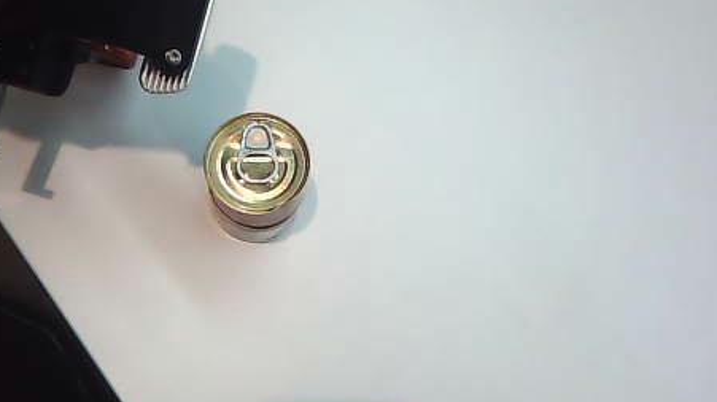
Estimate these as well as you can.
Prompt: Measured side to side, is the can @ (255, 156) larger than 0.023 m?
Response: yes

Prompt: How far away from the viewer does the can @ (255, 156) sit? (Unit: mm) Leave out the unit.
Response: 366

